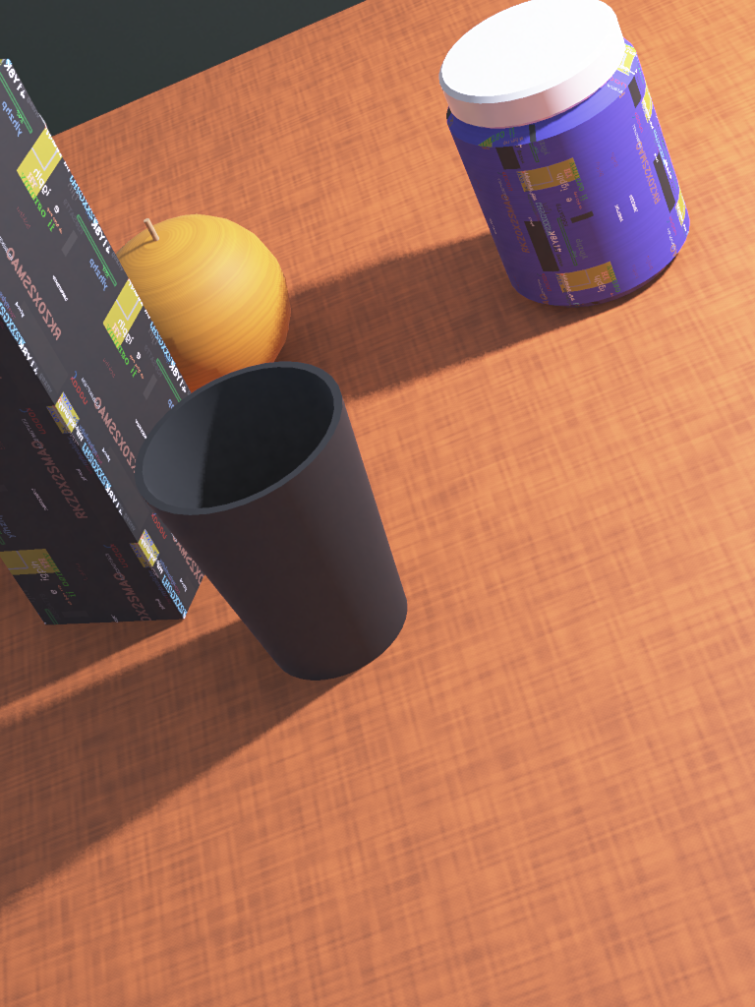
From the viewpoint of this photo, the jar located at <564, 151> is 78 cm away.
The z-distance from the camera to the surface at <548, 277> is 82 cm.
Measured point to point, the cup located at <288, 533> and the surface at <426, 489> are 13 cm apart.
